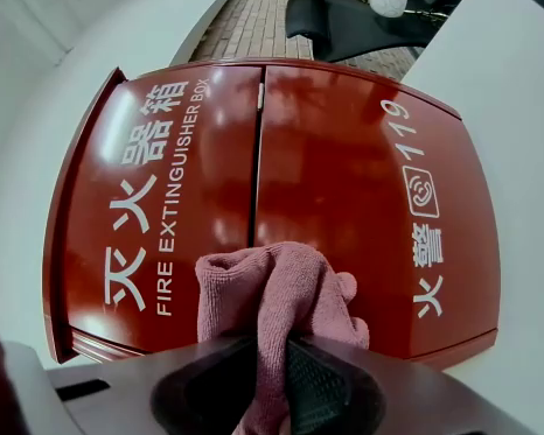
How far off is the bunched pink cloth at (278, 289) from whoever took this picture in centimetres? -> Approx. 9.3 centimetres.
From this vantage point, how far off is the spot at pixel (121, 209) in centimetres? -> Approx. 11.6 centimetres.
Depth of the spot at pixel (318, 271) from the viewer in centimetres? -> Approx. 9.8 centimetres.
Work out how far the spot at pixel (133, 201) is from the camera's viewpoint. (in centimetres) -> Approx. 11.8 centimetres.
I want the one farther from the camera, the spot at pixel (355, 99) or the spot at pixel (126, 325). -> The spot at pixel (355, 99).
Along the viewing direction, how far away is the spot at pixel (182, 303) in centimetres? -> Approx. 10.1 centimetres.
